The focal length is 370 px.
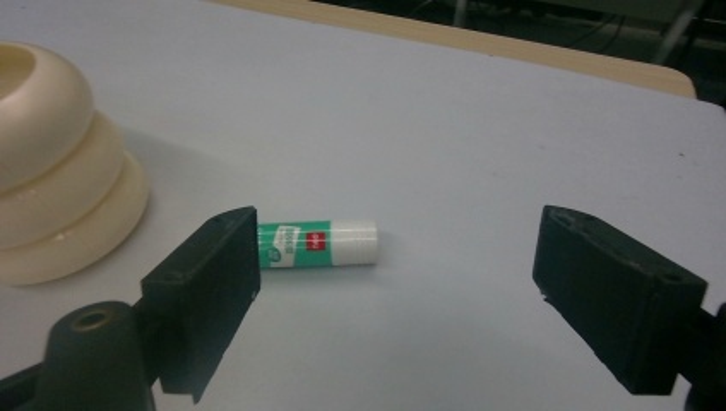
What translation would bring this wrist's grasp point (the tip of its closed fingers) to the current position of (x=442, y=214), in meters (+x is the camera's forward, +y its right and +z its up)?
(0.124, 0.042, 0.000)

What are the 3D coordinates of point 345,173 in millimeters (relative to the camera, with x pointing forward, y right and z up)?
(261, -12, 22)

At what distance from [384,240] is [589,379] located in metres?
0.122

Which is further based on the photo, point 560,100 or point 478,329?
point 560,100

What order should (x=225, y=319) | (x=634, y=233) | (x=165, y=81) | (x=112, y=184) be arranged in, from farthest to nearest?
(x=165, y=81), (x=634, y=233), (x=112, y=184), (x=225, y=319)

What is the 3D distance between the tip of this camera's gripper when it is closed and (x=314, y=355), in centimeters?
10.2

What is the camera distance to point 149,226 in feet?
0.763

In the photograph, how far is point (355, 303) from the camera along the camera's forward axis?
0.651 feet

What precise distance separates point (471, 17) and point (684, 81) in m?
1.592

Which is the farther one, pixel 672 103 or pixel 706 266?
pixel 672 103

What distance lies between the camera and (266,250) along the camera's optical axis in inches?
7.73

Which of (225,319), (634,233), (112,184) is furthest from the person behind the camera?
(634,233)

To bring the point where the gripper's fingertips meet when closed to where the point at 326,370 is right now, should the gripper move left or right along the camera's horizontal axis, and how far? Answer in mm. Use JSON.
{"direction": "left", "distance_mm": 26}

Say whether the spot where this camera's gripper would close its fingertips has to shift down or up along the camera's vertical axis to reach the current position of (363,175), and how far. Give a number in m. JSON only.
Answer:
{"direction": "up", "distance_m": 0.027}

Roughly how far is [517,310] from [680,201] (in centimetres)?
14.8

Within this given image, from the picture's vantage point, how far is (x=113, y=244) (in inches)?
8.32

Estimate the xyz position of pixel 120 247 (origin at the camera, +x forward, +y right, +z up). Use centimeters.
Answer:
(22.2, -14.5, -2.6)

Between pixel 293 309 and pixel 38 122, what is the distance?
0.466ft

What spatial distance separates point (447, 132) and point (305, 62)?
162 millimetres

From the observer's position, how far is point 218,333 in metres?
0.067

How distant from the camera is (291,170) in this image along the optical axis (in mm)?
264

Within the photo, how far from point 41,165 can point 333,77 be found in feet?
0.764

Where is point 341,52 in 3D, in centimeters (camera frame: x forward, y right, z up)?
(37.1, -2.1, 15.2)

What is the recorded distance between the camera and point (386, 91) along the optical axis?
325mm

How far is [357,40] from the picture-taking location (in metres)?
0.386

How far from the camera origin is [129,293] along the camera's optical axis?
0.667 feet

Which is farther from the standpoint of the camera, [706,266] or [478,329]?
[706,266]
